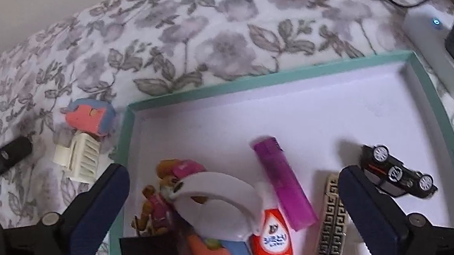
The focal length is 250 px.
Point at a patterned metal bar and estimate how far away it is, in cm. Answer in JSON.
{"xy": [330, 229], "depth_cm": 14.9}
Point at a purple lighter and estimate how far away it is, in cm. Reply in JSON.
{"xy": [284, 182], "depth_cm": 18.3}
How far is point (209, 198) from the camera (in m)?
0.178
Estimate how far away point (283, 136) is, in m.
0.214
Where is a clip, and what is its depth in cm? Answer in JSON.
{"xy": [79, 156], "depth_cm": 22.6}
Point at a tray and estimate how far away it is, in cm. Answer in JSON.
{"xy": [428, 87], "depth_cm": 17.7}
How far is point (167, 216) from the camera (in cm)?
17.1
